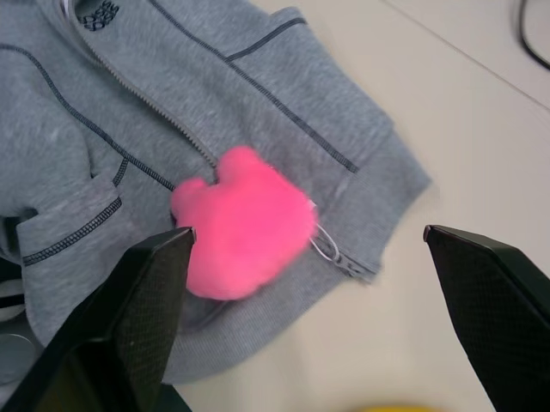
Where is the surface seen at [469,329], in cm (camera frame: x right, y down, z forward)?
(4.7, 2.9, 7.9)

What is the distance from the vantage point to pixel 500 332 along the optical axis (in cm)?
6.8

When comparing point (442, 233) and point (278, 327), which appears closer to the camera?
point (442, 233)

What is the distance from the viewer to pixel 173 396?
207 mm

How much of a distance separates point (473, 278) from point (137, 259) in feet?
0.248

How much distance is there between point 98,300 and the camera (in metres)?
0.063

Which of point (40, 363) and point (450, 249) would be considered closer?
point (40, 363)

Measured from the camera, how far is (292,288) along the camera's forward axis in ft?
0.666

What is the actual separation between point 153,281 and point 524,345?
0.239ft

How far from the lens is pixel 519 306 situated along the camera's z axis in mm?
62

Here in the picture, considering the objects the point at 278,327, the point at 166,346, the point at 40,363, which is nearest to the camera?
the point at 40,363

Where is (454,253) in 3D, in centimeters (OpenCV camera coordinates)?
(4.7, 1.2, 8.6)

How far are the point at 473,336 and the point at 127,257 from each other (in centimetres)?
8.1

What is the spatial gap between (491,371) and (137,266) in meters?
0.078

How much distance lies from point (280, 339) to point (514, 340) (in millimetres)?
168

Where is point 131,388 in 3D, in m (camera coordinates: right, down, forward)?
(-0.025, 0.034, 0.061)

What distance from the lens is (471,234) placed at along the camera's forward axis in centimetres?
8.5

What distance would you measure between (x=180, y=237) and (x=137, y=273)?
0.080ft

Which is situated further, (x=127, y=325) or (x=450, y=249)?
(x=450, y=249)

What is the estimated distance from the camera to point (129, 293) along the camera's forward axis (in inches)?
2.49

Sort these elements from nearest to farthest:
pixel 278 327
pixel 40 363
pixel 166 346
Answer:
pixel 40 363
pixel 166 346
pixel 278 327

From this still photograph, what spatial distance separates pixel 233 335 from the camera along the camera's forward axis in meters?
0.205

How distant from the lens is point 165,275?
0.079 meters
